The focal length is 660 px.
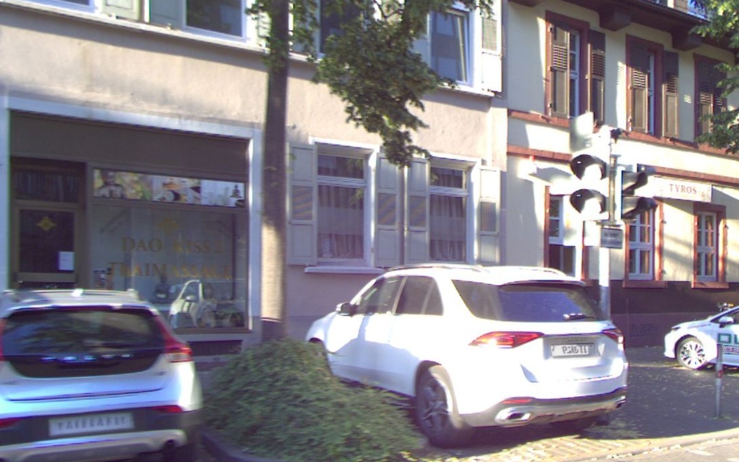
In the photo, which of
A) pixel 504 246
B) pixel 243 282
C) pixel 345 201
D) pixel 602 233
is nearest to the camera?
pixel 602 233

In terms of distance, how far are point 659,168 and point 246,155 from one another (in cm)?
1125

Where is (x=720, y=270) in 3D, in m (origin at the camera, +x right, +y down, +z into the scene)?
(10.08, 1.07, 18.68)

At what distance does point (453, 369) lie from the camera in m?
6.19

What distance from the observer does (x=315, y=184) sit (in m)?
13.4

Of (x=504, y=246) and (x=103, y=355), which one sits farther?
(x=504, y=246)

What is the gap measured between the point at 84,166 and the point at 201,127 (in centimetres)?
204

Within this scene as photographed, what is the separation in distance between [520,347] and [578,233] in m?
3.04

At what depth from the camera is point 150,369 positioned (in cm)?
494

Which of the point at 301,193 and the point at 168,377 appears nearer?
the point at 168,377

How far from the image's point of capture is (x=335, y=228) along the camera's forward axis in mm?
13576

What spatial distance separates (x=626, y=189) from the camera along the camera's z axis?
24.6 ft

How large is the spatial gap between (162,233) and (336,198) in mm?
3452

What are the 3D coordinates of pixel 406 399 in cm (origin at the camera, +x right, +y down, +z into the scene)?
(38, 166, 669)

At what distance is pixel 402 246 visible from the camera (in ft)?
44.8

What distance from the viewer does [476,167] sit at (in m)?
14.6

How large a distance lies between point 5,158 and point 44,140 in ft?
2.86

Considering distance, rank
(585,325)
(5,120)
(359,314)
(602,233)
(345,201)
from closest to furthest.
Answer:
(585,325) < (602,233) < (359,314) < (5,120) < (345,201)

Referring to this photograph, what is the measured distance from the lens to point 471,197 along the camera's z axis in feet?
48.2

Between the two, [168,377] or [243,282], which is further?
[243,282]

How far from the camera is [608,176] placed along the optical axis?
25.5ft

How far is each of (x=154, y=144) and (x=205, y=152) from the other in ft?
2.86

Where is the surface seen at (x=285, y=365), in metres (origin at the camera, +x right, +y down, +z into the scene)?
(-0.85, 1.32, 6.69)
